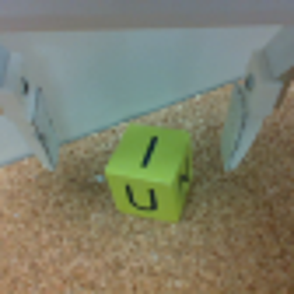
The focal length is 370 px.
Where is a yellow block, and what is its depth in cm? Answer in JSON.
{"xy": [152, 180], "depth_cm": 15.9}
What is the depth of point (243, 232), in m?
0.172
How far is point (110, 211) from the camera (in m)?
0.187
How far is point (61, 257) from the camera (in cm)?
17.3
